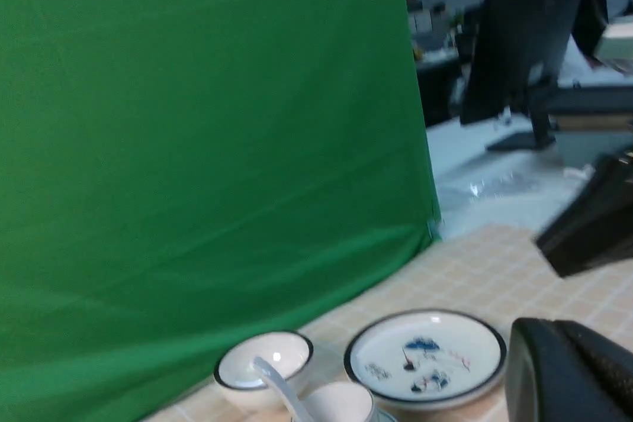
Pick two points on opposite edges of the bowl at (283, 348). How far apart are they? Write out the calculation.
Physical span ≈ 11.0 cm
Edge pixels: (222, 394), (313, 346)
Span in pixels = √((313 - 222)² + (394 - 346)²) = 103 px
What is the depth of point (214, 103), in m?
0.665
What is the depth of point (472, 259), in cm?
91.1
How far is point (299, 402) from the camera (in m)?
0.454
